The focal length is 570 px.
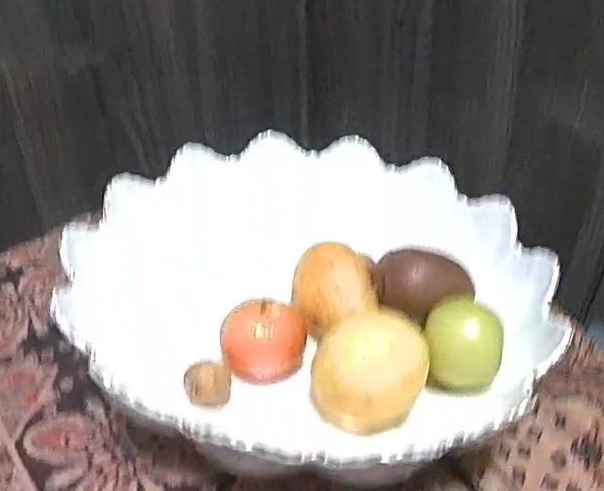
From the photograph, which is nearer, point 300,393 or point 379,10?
point 300,393

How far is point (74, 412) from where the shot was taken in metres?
0.29

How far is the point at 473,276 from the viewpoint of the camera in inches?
14.34

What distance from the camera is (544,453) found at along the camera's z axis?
28.2cm

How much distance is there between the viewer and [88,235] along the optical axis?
1.077ft

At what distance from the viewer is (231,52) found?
0.59 m

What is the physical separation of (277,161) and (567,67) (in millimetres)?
247

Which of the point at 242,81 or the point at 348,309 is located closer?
the point at 348,309

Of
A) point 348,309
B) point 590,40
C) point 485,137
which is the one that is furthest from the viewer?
point 485,137

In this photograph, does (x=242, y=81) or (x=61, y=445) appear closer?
(x=61, y=445)

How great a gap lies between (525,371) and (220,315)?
0.19 metres

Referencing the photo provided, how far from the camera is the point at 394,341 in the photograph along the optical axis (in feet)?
0.88

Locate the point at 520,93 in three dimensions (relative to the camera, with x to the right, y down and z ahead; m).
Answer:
(0.187, -0.136, 0.450)

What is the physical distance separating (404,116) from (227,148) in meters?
0.20

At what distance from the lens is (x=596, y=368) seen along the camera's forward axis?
342mm

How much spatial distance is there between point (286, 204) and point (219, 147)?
0.24 meters

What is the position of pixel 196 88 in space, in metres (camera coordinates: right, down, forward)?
(-0.101, -0.167, 0.578)

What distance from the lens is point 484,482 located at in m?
0.27

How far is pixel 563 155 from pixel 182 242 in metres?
0.32

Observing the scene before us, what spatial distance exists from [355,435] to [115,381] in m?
0.13

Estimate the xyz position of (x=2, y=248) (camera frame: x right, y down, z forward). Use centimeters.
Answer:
(-28.6, -0.8, 50.2)

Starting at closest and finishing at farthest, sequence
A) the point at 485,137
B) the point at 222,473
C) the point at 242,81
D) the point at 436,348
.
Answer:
the point at 222,473 → the point at 436,348 → the point at 485,137 → the point at 242,81

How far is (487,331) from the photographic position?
28.3cm
